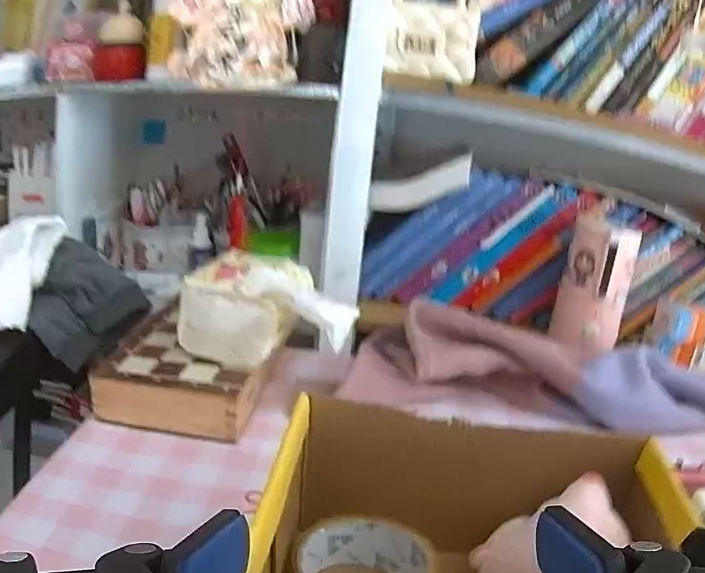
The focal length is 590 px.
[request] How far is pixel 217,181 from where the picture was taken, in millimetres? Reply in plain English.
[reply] The estimated depth of pixel 217,181 from the camera is 913 mm.
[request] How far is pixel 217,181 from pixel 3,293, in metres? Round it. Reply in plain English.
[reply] The distance separating pixel 217,181 and pixel 3,293 is roughly 0.42 m.
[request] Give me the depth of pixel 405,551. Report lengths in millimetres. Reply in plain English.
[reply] Pixel 405,551 sits 346 mm from the camera.
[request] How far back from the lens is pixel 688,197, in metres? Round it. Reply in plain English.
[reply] Relative to the camera, pixel 688,197 sits at a depth of 0.80 m.
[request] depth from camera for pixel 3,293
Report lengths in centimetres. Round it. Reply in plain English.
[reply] Pixel 3,293 is at a depth of 57 cm.
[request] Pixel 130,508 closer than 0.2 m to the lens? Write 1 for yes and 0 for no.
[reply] 0
